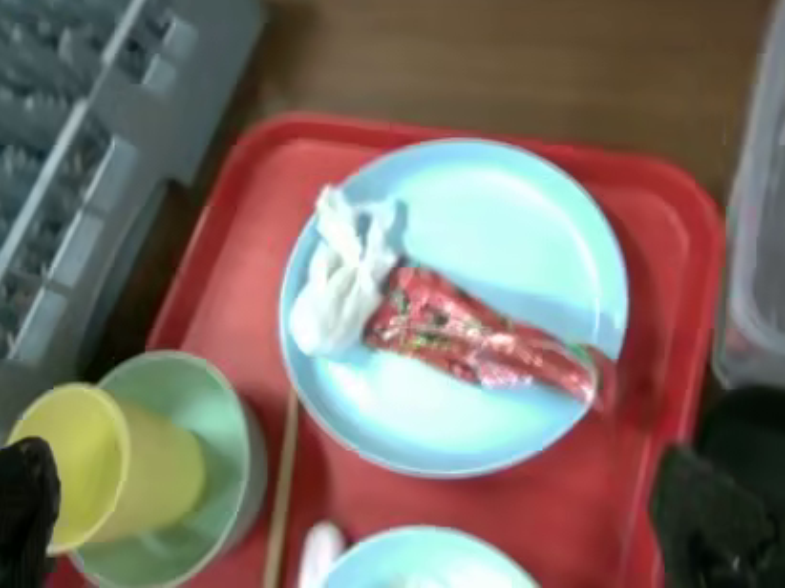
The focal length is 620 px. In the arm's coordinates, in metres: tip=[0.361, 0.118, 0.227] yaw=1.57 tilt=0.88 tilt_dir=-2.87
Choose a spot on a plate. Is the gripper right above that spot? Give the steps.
Plate: at (512, 245)
Going straight down, the gripper lands at: (504, 499)
Offset right in the image ≈ 0.016 m
Offset up in the image ≈ 0.130 m
Image right, in the arm's axes = (cos(yaw), sin(yaw)) = (cos(1.57), sin(1.57)) = (0.001, 1.000)
Image up, in the arm's axes = (-sin(yaw), cos(yaw)) = (-1.000, 0.001)
Move = offset right * image right + offset up * image up = 0.016 * (0.001, 1.000) + 0.130 * (-1.000, 0.001) = (-0.130, 0.016) m
Goal = tip + move = (0.361, 0.118) + (-0.130, 0.016) = (0.231, 0.134) m
Distance to move = sqrt((-0.130)^2 + 0.016^2) = 0.131 m
Lined up (within 0.02 m)? 0.131 >= 0.02, so no
